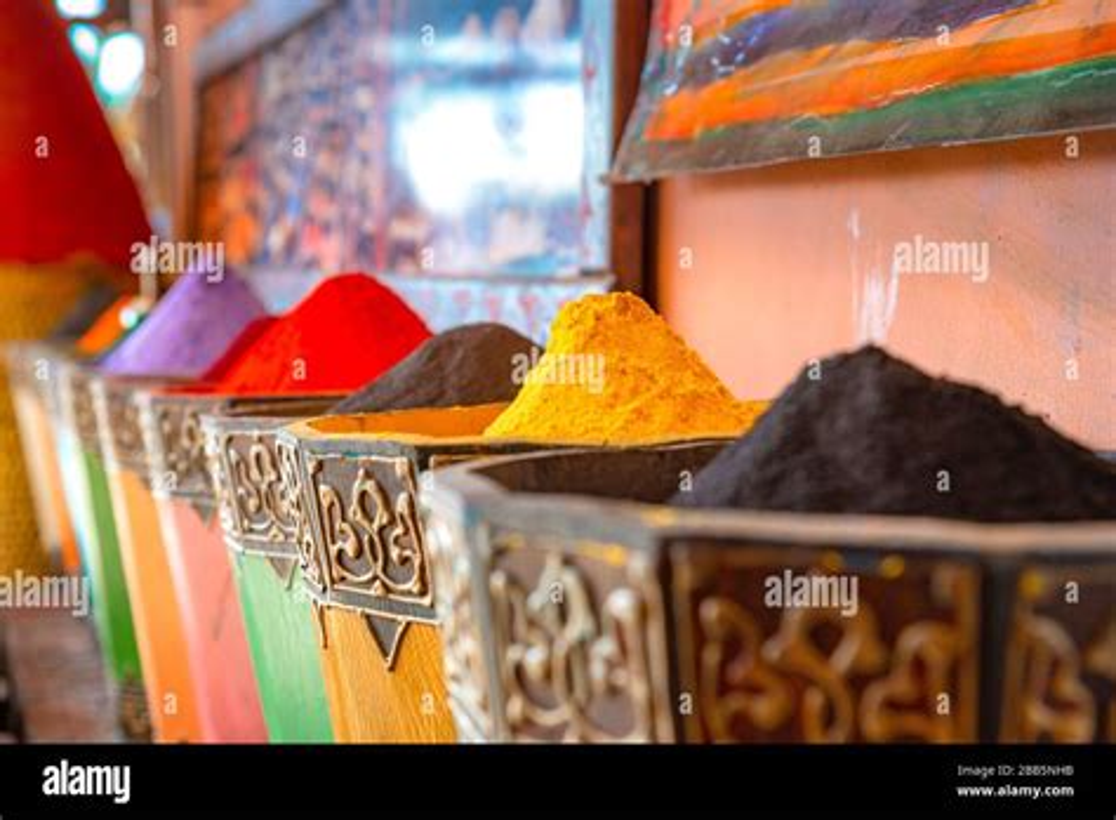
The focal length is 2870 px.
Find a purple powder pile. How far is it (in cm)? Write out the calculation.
Position in the image: (187, 328)
Edge pixels: (102, 371), (250, 291)
Size in pixels = √((250 − 102)² + (371 − 291)²) = 168 px
True size ≈ 26.6 cm
Depth = focal length × true size ÷ size in pixels = 2870 × 26.6 ÷ 168 = 454.4 cm
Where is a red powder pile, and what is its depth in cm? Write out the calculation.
Position in the image: (328, 342)
Edge pixels: (217, 382), (410, 309)
Size in pixels = √((410 − 217)² + (382 − 309)²) = 206 px
True size ≈ 25.3 cm
Depth = focal length × true size ÷ size in pixels = 2870 × 25.3 ÷ 206 = 352.5 cm
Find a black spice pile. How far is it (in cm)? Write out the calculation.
Position in the image: (450, 373)
Edge pixels: (330, 411), (535, 347)
Size in pixels = √((535 − 330)² + (411 − 347)²) = 215 px
True size ≈ 23.0 cm
Depth = focal length × true size ÷ size in pixels = 2870 × 23.0 ÷ 215 = 307.0 cm
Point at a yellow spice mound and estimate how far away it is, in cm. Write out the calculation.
Position in the image: (620, 382)
Edge pixels: (528, 378), (764, 404)
Size in pixels = √((764 − 528)² + (404 − 378)²) = 237 px
True size ≈ 23.0 cm
Depth = focal length × true size ÷ size in pixels = 2870 × 23.0 ÷ 237 = 278.5 cm
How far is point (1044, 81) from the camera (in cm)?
287.2
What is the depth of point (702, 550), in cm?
200.5
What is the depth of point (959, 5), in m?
3.066
